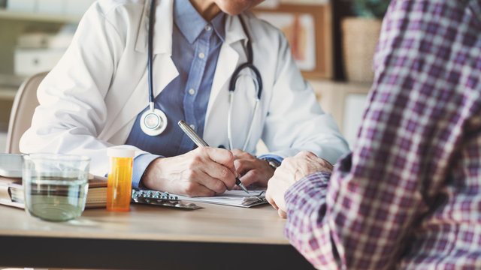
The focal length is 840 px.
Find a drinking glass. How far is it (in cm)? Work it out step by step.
Position in the image: (55, 185)
Opposite edges: (52, 220), (57, 154)
Size in the image = √((57 − 52)² + (220 − 154)²) = 66 px
True size ≈ 8.2 cm
Distance from the camera = focal length × true size ÷ size in the image = 840 × 8.2 ÷ 66 = 104.4 cm
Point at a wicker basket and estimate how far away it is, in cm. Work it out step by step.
Position in the image: (359, 47)
Opposite edges: (358, 81), (361, 18)
Size in the image = √((361 − 358)² + (81 − 18)²) = 63 px
True size ≈ 20.2 cm
Distance from the camera = focal length × true size ÷ size in the image = 840 × 20.2 ÷ 63 = 269.3 cm
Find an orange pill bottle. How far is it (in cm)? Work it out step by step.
Position in the image: (119, 178)
Opposite edges: (118, 211), (121, 145)
Size in the image = √((121 − 118)² + (211 − 145)²) = 66 px
True size ≈ 8.8 cm
Distance from the camera = focal length × true size ÷ size in the image = 840 × 8.8 ÷ 66 = 112.0 cm
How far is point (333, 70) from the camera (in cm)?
288.8
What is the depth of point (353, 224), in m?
0.915
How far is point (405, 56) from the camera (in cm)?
90.8
